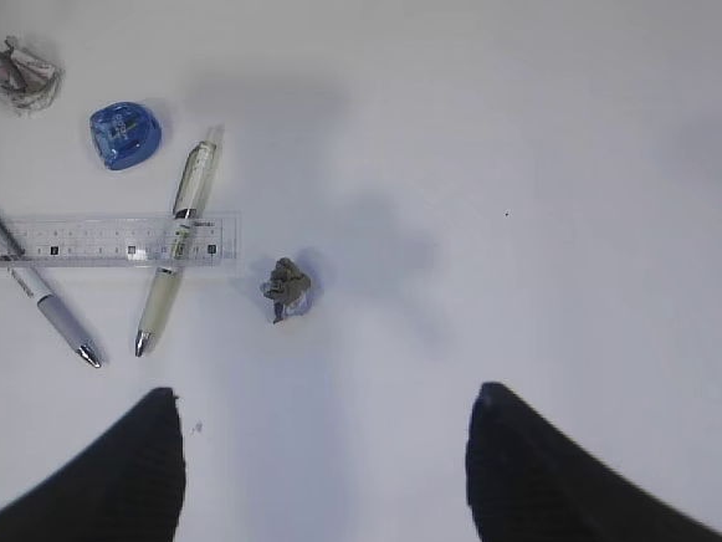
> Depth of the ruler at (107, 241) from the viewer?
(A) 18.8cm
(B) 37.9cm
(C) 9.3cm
(B)
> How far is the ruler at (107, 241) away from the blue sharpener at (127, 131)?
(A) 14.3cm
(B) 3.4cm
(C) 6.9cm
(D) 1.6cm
(C)
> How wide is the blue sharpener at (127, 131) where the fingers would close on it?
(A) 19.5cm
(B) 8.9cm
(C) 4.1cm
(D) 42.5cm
(C)
